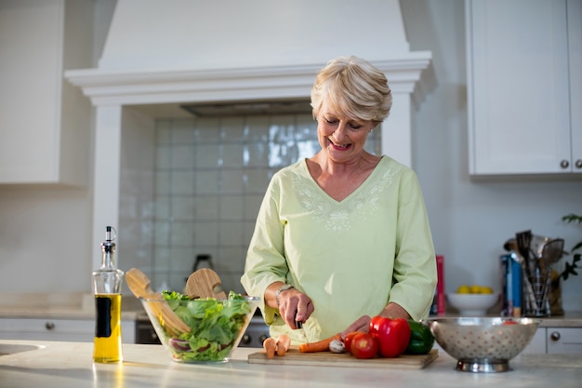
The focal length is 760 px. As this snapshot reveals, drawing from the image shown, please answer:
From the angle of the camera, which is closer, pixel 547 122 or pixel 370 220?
pixel 370 220

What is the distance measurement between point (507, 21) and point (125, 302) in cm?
210

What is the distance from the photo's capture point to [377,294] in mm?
1978

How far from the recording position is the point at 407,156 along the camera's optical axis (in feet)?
10.5

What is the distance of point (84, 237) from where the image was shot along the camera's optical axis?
4012 mm

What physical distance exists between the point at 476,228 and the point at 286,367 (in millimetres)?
2224

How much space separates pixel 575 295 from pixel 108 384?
267 centimetres

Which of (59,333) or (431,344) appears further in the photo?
(59,333)

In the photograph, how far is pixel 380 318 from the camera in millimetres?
1619

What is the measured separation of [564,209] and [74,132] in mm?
2370

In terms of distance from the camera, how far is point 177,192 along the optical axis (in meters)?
3.96

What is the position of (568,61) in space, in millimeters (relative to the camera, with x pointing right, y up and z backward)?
(1159, 552, -3191)

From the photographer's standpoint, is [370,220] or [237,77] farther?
[237,77]

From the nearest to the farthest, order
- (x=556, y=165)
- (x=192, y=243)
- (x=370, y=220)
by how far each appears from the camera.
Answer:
(x=370, y=220) → (x=556, y=165) → (x=192, y=243)

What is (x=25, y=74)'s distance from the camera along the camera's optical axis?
12.1 ft

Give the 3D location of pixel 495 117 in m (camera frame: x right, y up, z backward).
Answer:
(0.86, 0.32, -3.23)

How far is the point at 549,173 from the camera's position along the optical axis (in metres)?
3.21

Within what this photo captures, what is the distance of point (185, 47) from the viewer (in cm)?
343

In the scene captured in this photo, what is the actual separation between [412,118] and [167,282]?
150 cm

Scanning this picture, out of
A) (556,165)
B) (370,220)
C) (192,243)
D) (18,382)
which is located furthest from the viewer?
(192,243)

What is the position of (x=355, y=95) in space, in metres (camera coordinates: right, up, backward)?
(0.16, 0.24, -1.90)

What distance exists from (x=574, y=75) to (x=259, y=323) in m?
1.66

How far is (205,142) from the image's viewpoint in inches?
155
